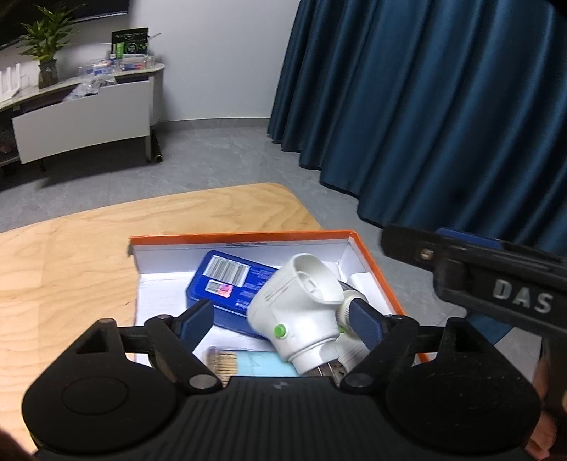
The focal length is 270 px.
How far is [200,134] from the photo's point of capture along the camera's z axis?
4.456 ft

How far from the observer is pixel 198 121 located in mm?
1364

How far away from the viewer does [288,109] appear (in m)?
1.321

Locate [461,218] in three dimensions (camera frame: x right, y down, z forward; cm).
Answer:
(59.7, -9.2, 74.2)

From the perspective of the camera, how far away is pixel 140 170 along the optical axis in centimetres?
99.5

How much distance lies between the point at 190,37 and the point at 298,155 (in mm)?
902

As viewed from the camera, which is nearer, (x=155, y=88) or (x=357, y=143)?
(x=155, y=88)

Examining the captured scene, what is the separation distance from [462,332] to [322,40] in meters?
1.374

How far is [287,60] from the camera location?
1.146 metres

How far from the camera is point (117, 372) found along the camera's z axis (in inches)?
2.17

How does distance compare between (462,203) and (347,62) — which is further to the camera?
(347,62)

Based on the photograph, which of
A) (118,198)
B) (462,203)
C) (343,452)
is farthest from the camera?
(118,198)

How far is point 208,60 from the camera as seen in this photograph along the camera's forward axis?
1120 millimetres

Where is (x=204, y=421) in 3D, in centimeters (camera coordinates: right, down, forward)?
(-1.7, 3.7, 4.6)

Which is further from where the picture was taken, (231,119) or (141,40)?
(231,119)

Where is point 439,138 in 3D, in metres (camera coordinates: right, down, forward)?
(0.520, -0.358, 0.719)

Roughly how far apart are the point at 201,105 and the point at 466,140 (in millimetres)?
1318

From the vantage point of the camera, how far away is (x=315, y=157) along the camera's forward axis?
127.3cm

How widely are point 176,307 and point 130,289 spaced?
49mm

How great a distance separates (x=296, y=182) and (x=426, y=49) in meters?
0.805

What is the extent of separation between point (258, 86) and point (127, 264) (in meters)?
1.496

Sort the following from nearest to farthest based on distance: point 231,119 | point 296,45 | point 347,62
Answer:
1. point 347,62
2. point 296,45
3. point 231,119

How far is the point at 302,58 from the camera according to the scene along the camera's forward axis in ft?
3.668
